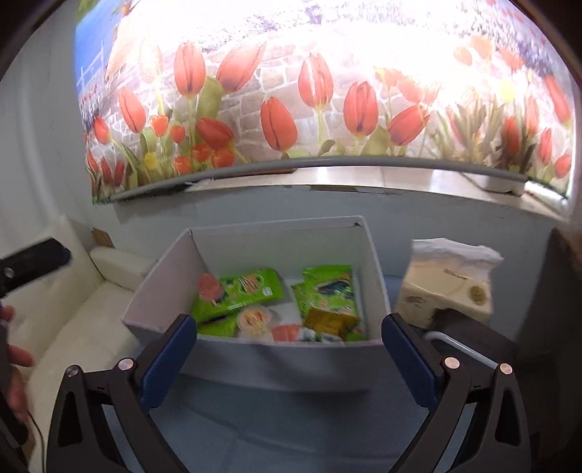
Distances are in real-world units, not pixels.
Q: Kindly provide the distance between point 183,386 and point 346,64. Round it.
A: 54cm
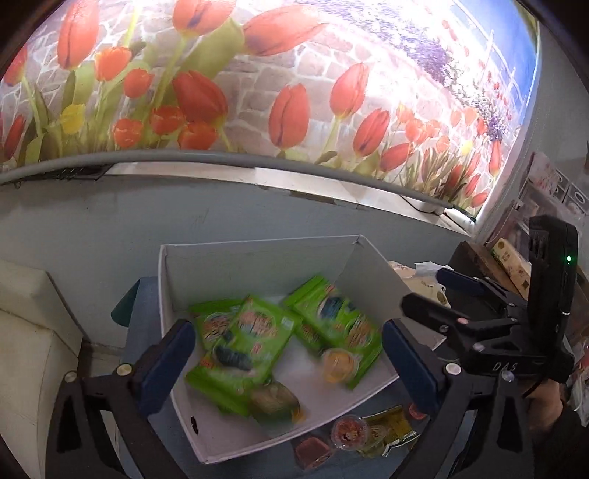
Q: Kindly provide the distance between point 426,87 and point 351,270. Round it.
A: 37cm
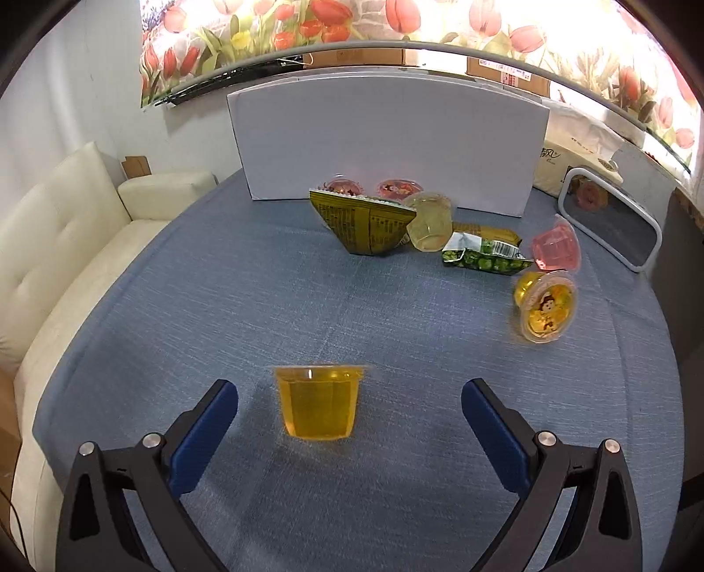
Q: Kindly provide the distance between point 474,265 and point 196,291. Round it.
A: 20cm
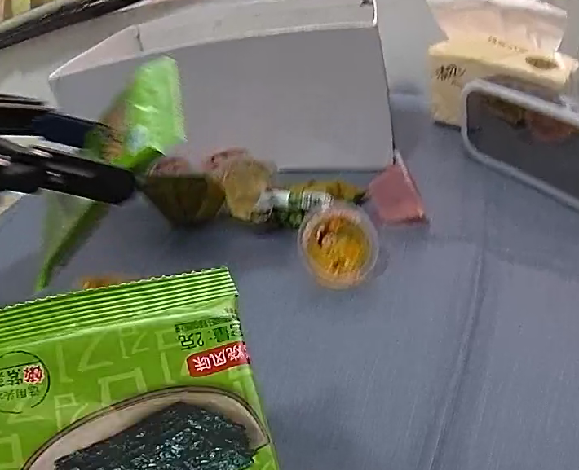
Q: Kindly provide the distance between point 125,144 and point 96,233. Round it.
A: 18cm
